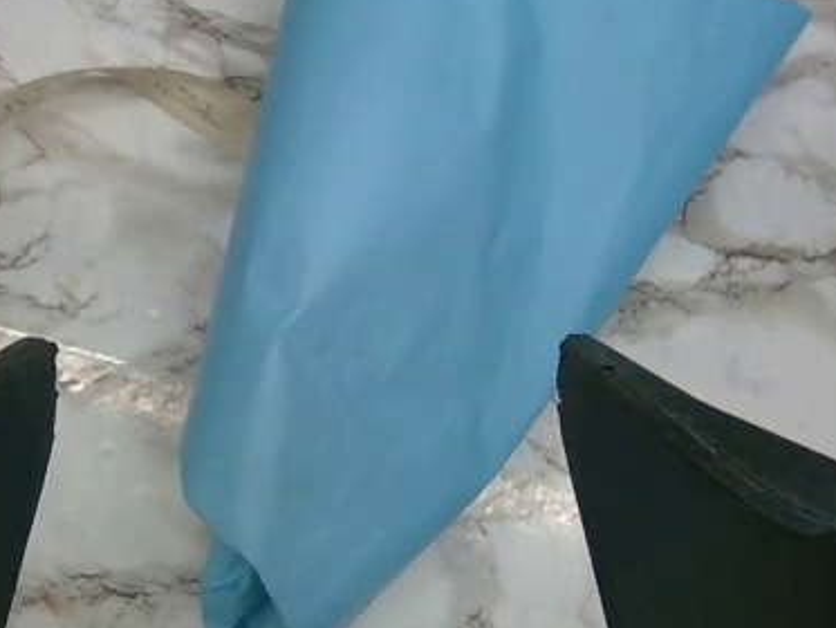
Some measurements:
which way to slide the blue paper at [503, 97] so it lines up with the gripper, left or right in the photo?
=> left
Does a forward translation of 0.07 m carry the gripper's fingertips past the point level with the blue paper at [503, 97]?
=> No
